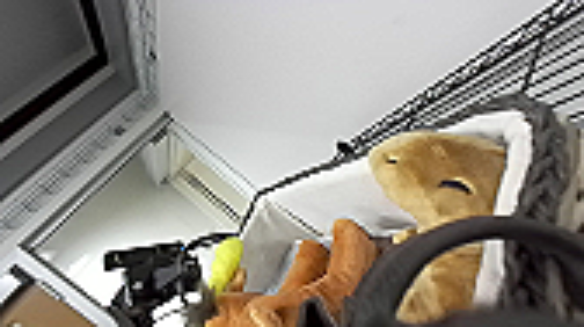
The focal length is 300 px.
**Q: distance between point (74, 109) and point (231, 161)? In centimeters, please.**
Around 78.3 cm

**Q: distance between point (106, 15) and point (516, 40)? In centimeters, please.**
Around 133.9 cm

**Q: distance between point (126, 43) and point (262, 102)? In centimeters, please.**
Around 66.5 cm

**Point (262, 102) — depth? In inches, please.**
Around 41.7 in

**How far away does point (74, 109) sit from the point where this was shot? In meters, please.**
Around 1.450 m

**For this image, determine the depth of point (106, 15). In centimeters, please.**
Around 118.6 cm

